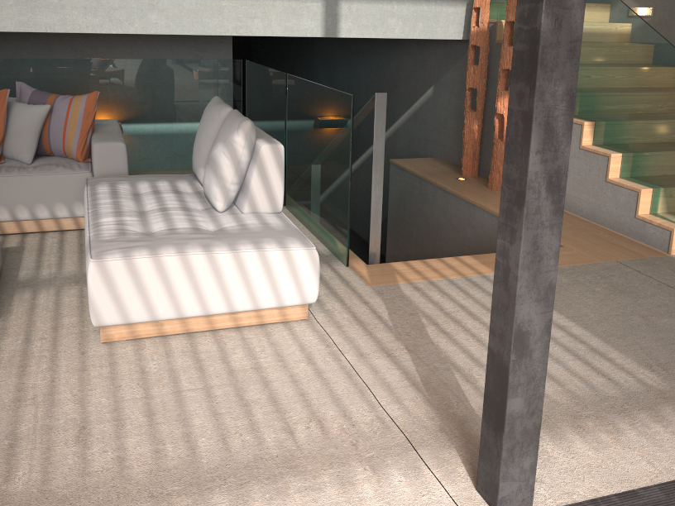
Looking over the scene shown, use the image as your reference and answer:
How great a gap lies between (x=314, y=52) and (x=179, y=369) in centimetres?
880

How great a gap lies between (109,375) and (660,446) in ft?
6.70

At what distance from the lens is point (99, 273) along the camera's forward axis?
9.93 ft

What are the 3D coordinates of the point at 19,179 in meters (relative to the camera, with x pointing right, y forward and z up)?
(-1.94, 4.45, 0.45)

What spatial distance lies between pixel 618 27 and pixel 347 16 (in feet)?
7.19

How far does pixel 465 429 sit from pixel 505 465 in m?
0.47

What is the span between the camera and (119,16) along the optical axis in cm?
543

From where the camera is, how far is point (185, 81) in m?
6.24

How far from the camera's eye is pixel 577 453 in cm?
250

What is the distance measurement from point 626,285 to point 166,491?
2.79m

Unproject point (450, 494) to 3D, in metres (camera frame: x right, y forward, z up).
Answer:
(0.34, 2.28, -0.73)

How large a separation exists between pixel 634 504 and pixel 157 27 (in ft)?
15.5

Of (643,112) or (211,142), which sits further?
(643,112)

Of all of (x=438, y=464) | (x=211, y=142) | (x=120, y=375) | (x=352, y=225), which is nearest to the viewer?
(x=438, y=464)

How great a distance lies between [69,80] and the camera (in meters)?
5.93

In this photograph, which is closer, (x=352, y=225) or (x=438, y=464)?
(x=438, y=464)

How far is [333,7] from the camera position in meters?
5.94

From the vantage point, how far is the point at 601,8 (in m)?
5.02

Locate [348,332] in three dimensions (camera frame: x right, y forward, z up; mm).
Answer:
(51, 3355, -360)

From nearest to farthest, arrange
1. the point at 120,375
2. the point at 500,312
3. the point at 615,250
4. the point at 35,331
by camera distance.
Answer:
the point at 500,312, the point at 120,375, the point at 35,331, the point at 615,250

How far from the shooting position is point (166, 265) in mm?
3105

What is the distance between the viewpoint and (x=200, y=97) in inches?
249

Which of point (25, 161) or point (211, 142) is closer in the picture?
point (211, 142)
